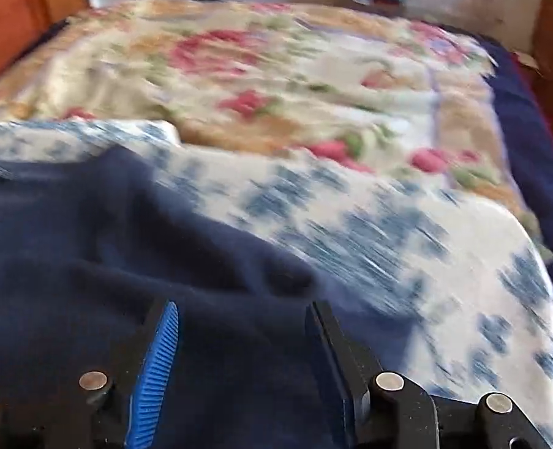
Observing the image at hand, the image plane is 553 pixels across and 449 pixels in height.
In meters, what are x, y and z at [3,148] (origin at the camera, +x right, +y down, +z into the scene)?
(-0.206, -0.059, 0.245)

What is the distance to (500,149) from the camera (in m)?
0.71

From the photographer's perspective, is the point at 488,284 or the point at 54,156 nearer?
the point at 488,284

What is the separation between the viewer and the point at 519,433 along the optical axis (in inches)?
2.41

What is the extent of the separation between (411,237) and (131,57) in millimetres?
943

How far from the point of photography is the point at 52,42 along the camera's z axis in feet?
3.19

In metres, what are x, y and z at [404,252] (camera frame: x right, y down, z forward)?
(0.068, 0.015, 0.201)

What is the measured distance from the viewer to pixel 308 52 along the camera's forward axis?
0.94 m

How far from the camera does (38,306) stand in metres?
0.18

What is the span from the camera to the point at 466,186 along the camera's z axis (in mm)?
635

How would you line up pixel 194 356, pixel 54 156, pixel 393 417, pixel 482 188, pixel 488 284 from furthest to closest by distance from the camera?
1. pixel 482 188
2. pixel 54 156
3. pixel 488 284
4. pixel 194 356
5. pixel 393 417

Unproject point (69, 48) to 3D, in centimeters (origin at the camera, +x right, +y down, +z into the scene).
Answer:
(-57.3, -50.6, 92.5)

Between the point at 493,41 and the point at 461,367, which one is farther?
the point at 493,41

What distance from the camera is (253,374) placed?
0.493 feet

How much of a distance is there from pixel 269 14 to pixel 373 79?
43.8cm

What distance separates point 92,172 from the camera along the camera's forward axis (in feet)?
0.74

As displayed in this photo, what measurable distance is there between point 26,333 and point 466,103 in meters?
0.93

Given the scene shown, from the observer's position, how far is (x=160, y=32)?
1.02m

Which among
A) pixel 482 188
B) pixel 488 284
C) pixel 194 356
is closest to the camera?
pixel 194 356

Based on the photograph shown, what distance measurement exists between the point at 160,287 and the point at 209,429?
0.227 feet

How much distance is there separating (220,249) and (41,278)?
10.5 cm

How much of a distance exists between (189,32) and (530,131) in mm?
940

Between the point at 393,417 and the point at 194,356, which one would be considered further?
the point at 194,356
